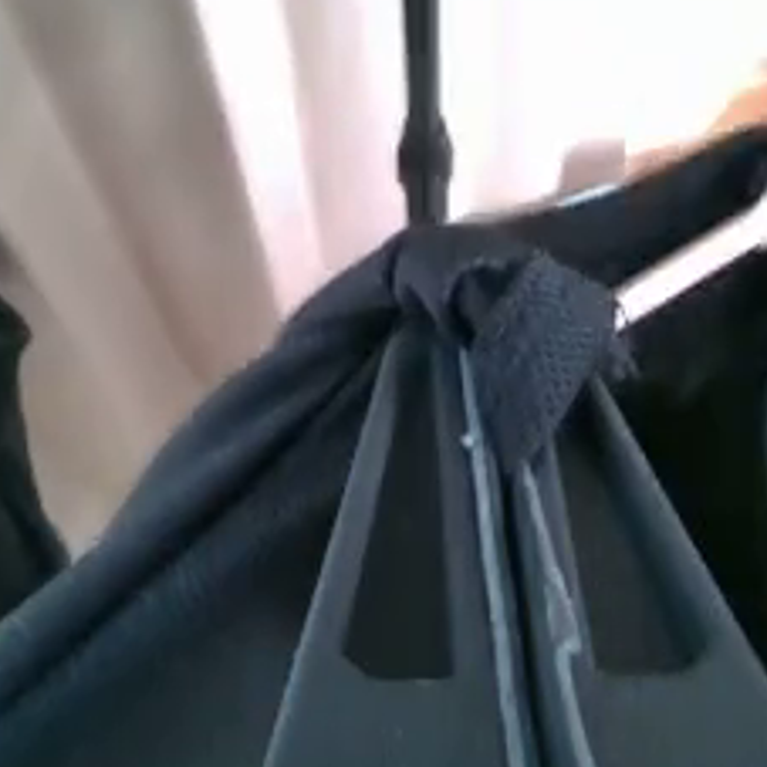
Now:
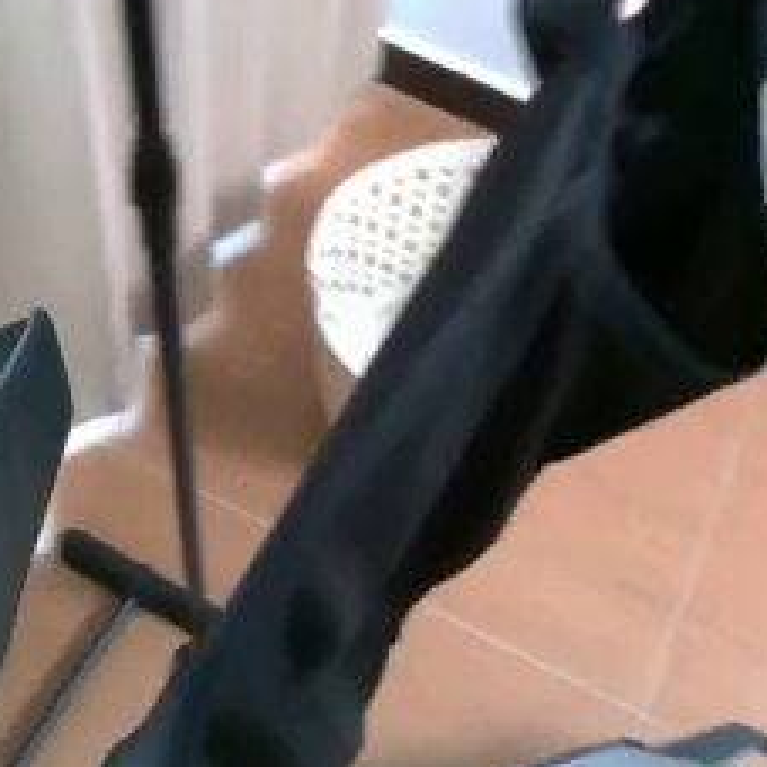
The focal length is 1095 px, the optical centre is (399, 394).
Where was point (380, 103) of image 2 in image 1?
out of view
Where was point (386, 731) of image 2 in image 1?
hidden
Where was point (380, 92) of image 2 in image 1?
out of view
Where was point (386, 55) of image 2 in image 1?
out of view
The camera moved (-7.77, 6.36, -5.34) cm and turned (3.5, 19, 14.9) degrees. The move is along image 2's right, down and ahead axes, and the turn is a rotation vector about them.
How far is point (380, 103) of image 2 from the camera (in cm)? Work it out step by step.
In image 1: out of view, so can't triangulate
Depth ≈ 195.4 cm
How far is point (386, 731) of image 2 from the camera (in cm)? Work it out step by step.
In image 1: hidden, so can't triangulate
Depth ≈ 134.2 cm
